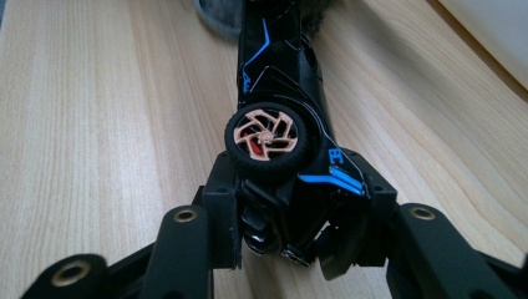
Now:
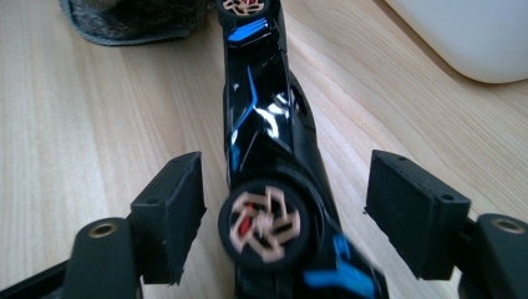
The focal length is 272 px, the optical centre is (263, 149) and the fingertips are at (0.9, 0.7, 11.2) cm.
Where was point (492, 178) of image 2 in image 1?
out of view
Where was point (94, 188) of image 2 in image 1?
[148, 182]
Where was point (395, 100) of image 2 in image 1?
[460, 120]
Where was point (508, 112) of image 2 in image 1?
out of view
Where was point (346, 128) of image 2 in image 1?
[407, 145]
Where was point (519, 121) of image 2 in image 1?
out of view
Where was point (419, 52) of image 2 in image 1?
[486, 71]
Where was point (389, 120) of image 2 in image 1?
[453, 140]
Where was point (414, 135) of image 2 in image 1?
[481, 159]
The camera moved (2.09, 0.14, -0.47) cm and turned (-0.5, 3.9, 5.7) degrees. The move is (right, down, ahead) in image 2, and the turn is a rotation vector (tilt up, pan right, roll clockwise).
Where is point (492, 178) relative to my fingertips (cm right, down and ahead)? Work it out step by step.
Same point in image 1: out of view, so can't triangulate
Depth by eye: about 15.2 cm
Right of the camera: about 13.0 cm
Down from the camera: about 1.7 cm
From the fingertips = (right, down, depth) - fingertips = (13.0, 1.7, 15.2) - (0.9, 0.7, 11.2) = (12.1, 1.0, 4.0) cm
Between the fingers? no
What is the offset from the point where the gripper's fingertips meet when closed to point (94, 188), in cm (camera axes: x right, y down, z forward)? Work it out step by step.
Same point in image 1: (148, 182)
Lens distortion: small
With the camera's turn undone = (148, 182) rotated by (0.5, -3.9, -5.7) degrees = (130, 193)
Disparity in x = 130 - 94 = 36 px
Pixels from centre = 130 - 263 = -133 px
Depth = (focal length * move right - pixels from centre * move ahead) / disparity = (272 * 2.09 - (-133) * (-0.47)) / 36 = (568.48 - 62.51) / 36 = 505.97 / 36 = 14.1 cm
Right of the camera: about -8.9 cm
Down from the camera: about 2.1 cm
From the fingertips = (right, down, depth) - fingertips = (-8.9, 2.1, 14.1) - (0.9, 0.7, 11.2) = (-9.8, 1.4, 2.9) cm
Between the fingers? no
